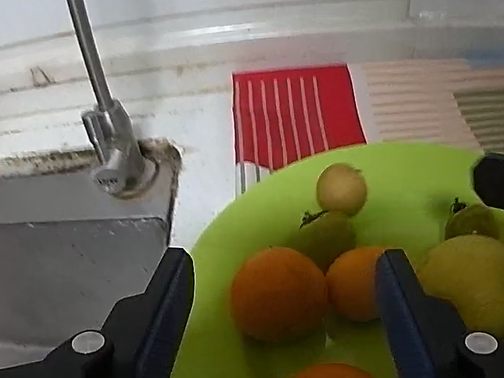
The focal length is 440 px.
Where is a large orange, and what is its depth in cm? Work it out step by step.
Pixel: (351, 275)
Edges: (349, 319), (357, 247)
Apparent span = √((357 − 349)² + (319 − 247)²) = 72 px
Actual span ≈ 3.1 cm
Depth = focal length × actual span / apparent span = 440 × 3.1 / 72 = 18.9 cm
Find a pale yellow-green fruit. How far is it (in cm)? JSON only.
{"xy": [471, 273], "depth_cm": 15.3}
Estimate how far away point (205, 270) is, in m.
0.196
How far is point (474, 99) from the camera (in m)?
0.313
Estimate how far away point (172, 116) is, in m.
0.327
